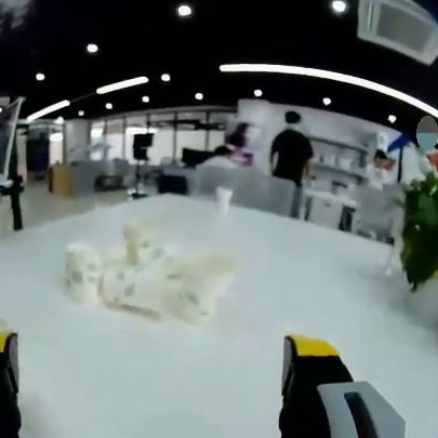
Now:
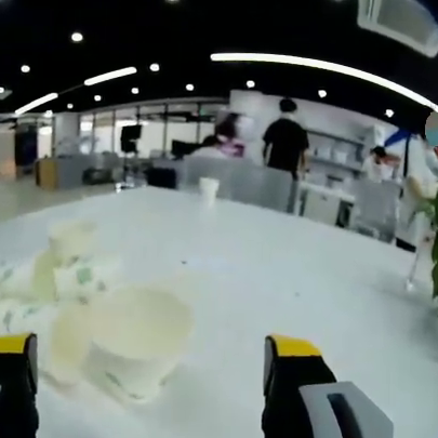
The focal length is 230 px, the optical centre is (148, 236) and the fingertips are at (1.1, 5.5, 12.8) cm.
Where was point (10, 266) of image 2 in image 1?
[103, 248]
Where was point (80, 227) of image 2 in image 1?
[147, 223]
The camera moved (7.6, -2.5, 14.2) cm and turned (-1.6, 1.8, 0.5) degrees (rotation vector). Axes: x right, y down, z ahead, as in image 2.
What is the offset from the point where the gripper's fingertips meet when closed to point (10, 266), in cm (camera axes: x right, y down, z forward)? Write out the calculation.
Match in image 1: (103, 248)
Lens distortion: too large to triangulate
Depth: about 23.4 cm
Right of the camera: about -16.3 cm
Down from the camera: about 3.6 cm
From the fingertips = (right, down, depth) - fingertips = (-16.3, 3.6, 23.4) - (1.1, 5.5, 12.8) = (-17.4, -1.9, 10.6) cm
Between the fingers? no
